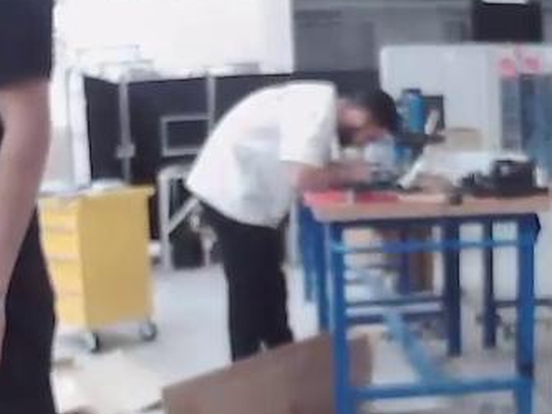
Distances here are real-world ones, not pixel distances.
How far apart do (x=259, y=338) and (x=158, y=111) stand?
3.84m

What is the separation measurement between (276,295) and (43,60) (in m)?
2.29

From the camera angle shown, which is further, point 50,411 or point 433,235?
point 433,235

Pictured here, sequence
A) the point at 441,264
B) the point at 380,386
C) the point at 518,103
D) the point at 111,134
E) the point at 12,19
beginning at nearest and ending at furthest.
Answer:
the point at 12,19
the point at 380,386
the point at 518,103
the point at 441,264
the point at 111,134

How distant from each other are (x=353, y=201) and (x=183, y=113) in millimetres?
4325

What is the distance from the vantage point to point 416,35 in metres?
7.12

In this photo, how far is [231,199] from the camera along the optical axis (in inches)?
130.48

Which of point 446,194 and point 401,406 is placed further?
point 401,406

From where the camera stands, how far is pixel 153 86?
706.6cm

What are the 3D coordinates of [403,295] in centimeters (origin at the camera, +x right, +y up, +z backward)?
(70.5, -48.8, -502.4)

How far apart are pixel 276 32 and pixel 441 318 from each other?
10.497ft

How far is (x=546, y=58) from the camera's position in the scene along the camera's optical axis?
6970 mm

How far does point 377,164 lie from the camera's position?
3.35m

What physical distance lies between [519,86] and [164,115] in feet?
13.58

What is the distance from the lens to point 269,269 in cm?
348.1

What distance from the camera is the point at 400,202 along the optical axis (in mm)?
2917

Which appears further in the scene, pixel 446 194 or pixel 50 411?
pixel 446 194

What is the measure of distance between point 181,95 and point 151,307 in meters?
2.53

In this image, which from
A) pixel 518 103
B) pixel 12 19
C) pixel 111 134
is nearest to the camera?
pixel 12 19

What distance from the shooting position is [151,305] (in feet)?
16.33

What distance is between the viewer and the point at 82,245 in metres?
4.61

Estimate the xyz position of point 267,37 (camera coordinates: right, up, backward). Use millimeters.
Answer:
(-66, 1305, -6938)

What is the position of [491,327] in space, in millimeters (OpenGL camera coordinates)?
(1051, -582, -4350)
